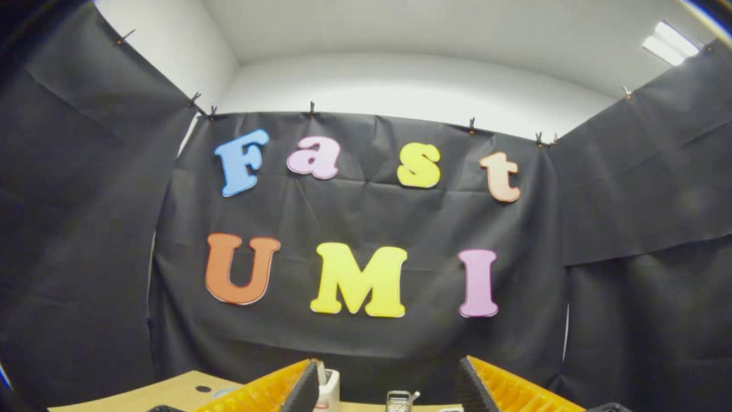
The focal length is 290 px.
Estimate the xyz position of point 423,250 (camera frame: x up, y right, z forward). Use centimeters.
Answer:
(-19.2, 21.8, 107.5)

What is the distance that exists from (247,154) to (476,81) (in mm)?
1714

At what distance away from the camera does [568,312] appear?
90.8cm

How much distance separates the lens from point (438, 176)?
1.244m

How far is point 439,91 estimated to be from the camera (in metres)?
1.863

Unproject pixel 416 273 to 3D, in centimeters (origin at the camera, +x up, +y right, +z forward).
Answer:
(-27.8, 18.5, 102.6)

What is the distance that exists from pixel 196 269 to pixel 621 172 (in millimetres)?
1792

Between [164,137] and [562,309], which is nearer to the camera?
[562,309]

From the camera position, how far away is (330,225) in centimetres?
113.5

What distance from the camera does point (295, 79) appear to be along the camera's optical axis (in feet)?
6.793

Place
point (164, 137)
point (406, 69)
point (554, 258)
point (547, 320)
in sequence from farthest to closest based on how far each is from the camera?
point (406, 69) → point (164, 137) → point (554, 258) → point (547, 320)

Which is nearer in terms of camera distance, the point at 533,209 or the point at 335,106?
the point at 533,209

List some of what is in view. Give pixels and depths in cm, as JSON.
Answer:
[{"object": "cup", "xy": [399, 407], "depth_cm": 61.9}]

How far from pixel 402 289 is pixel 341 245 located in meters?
0.297

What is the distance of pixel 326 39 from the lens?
7.109 feet

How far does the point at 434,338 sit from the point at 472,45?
8.033 feet

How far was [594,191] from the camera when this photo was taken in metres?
0.942

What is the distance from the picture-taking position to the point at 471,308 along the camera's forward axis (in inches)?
36.99
